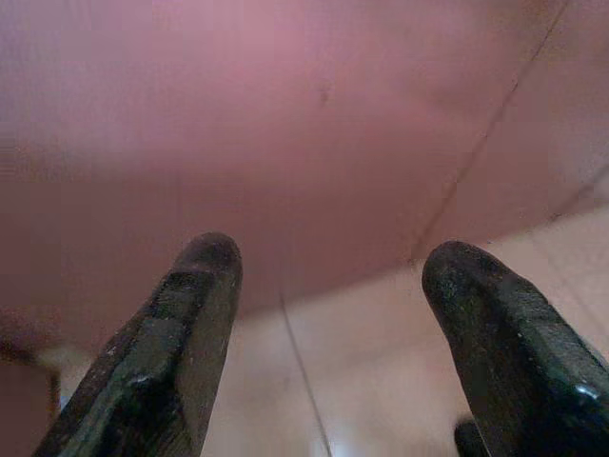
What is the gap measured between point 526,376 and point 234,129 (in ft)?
0.979

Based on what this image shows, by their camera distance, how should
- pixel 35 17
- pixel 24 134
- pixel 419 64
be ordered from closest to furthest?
pixel 35 17
pixel 24 134
pixel 419 64

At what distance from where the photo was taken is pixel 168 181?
13.73 inches

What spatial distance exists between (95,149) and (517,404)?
31.5 cm

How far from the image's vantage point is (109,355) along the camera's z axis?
2.41 inches

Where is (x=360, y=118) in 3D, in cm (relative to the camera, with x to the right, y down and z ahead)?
(5.0, -10.1, 36.3)

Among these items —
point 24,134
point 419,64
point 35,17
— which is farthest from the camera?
point 419,64

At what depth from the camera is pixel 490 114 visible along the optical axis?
0.428m

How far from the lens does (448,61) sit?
1.115ft

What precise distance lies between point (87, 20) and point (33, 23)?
0.026 m

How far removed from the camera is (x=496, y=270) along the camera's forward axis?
0.081 meters

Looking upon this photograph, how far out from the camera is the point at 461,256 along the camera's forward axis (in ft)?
0.295

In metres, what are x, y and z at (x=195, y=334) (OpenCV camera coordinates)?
(-0.019, 0.018, 0.065)

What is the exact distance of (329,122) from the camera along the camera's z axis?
1.161 feet

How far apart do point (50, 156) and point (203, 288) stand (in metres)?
0.280

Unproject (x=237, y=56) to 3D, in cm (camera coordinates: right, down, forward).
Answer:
(-4.9, -11.9, 27.1)

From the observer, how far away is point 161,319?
0.212 ft

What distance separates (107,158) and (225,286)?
26.8cm

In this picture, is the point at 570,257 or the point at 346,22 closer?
the point at 346,22

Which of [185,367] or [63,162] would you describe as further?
[63,162]

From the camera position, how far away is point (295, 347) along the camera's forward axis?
735 millimetres

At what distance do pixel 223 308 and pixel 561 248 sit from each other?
3.222ft
